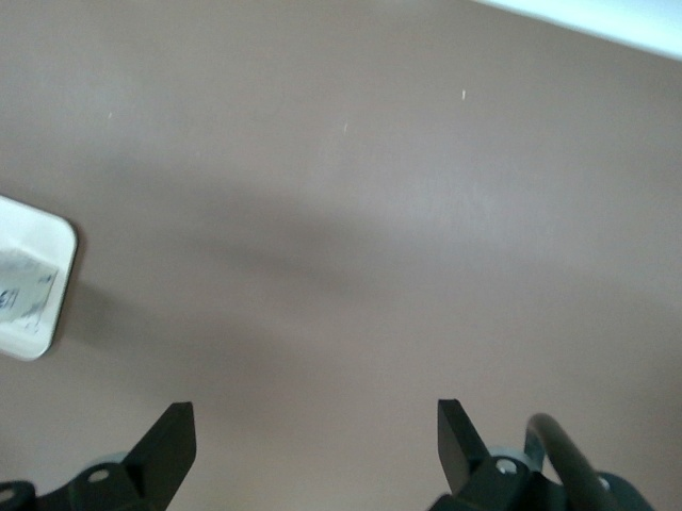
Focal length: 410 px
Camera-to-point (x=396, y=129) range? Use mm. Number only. 539
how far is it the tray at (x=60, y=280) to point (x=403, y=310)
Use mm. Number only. 498
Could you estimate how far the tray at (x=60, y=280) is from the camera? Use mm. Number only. 596
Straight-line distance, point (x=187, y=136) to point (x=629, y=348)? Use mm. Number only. 664
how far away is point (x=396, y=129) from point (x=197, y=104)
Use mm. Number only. 272
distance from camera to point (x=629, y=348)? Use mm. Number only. 547
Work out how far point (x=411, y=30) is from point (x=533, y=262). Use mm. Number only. 340
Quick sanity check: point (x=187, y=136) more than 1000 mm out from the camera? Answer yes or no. no
